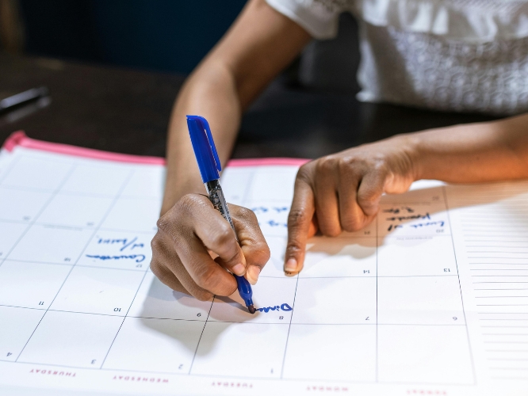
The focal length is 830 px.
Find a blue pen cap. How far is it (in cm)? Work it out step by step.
Location: (204, 148)
Edge pixels: (194, 116), (213, 179)
Size in the image = √((213 − 194)² + (179 − 116)²) = 66 px
Physical size ≈ 5.1 cm
Depth = focal length × physical size ÷ size in the image = 830 × 5.1 ÷ 66 = 64.1 cm
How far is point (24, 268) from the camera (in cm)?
70.0
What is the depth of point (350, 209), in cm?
70.7
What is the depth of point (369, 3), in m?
0.945
